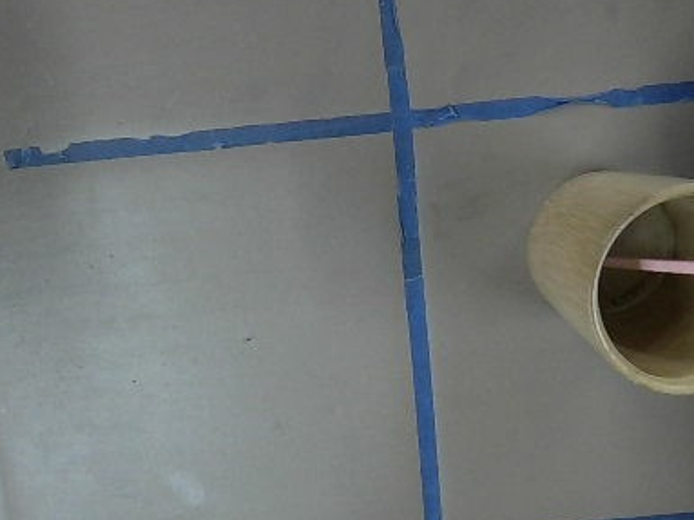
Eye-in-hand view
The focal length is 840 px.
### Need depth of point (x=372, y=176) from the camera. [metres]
approx. 0.443 m

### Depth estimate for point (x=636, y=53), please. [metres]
approx. 0.430 m

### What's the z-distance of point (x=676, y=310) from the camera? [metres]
approx. 0.401 m

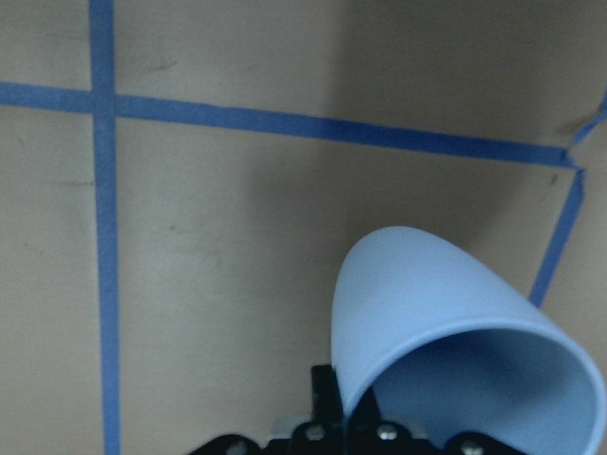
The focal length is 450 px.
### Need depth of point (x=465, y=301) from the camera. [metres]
approx. 0.138 m

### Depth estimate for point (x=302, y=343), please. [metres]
approx. 0.262 m

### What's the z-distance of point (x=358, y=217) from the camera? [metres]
approx. 0.233 m

